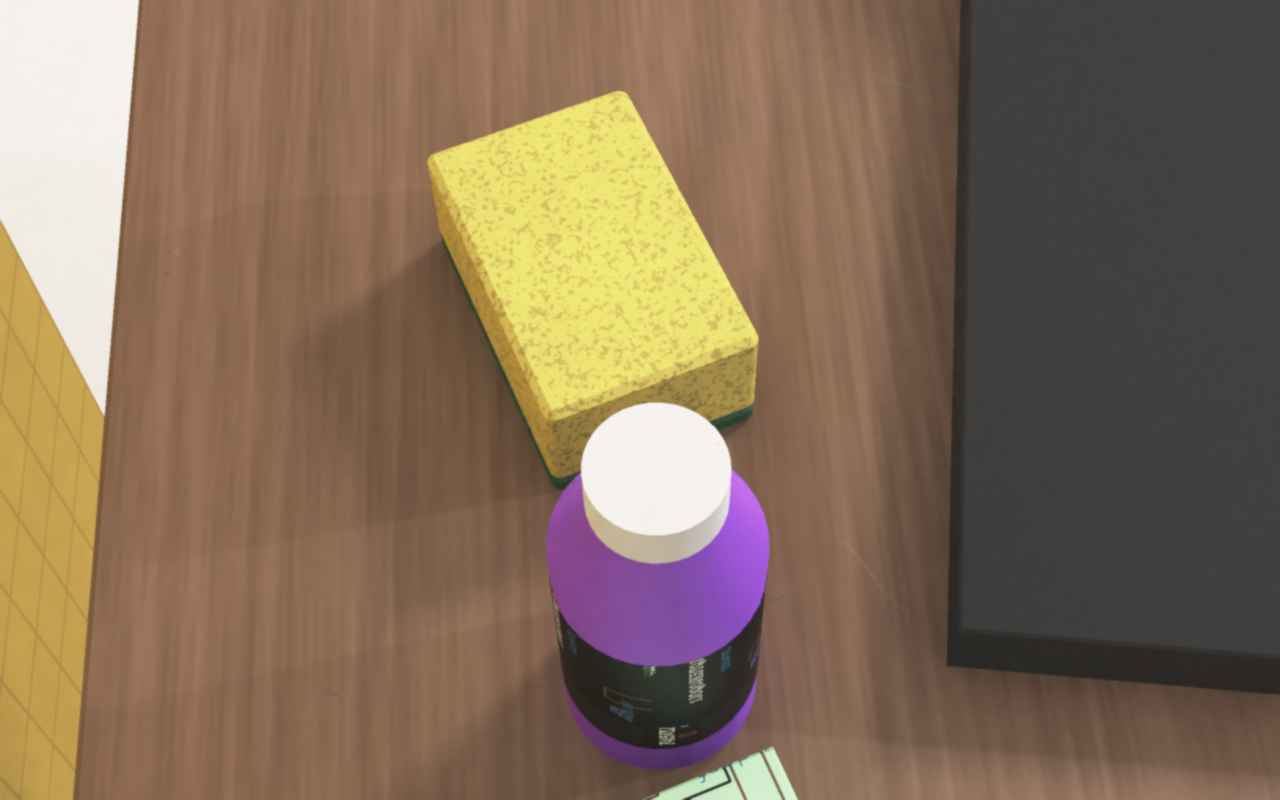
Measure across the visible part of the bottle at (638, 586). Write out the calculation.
True span ≈ 4.6 cm
Endpoints: (550, 586), (765, 586)
Span in pixels = 765 - 550 = 215 px
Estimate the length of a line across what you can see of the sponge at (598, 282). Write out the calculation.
True span ≈ 6.5 cm
Endpoints: (484, 334), (703, 235)
Span in pixels = √((703 - 484)² + (334 - 235)²) = 240 px
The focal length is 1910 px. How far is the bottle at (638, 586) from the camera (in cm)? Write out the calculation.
Distance from the camera = focal length × true span / span in pixels = 1910 × 4.6 / 215 = 40.9 cm
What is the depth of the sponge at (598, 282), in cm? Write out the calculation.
Distance from the camera = focal length × true span / span in pixels = 1910 × 6.5 / 240 = 51.7 cm
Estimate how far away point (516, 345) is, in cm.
48.2
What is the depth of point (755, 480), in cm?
50.6
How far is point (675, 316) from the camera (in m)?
0.485
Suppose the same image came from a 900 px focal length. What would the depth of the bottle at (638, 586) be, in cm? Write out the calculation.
Distance from the camera = focal length × true span / span in pixels = 900 × 4.6 / 215 = 19.3 cm
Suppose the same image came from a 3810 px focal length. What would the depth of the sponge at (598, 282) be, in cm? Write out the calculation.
Distance from the camera = focal length × true span / span in pixels = 3810 × 6.5 / 240 = 103.2 cm
